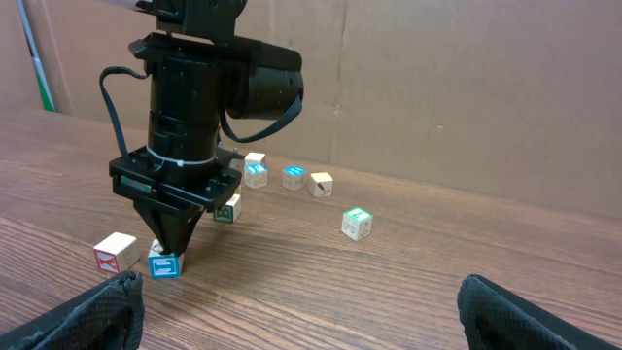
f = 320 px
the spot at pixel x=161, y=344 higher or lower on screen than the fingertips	lower
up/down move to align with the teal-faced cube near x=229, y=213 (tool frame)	16.0 cm down
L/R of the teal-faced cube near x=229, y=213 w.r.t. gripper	left
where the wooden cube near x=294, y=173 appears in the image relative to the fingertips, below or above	above
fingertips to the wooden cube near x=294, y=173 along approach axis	41.4 cm
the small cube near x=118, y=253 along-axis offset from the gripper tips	19.3 cm
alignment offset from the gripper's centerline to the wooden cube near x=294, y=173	2.5 cm left, 15.0 cm down
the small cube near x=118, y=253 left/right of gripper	left
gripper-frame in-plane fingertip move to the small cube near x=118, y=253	20.2 cm left, 14.3 cm down
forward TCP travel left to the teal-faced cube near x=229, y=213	30.3 cm
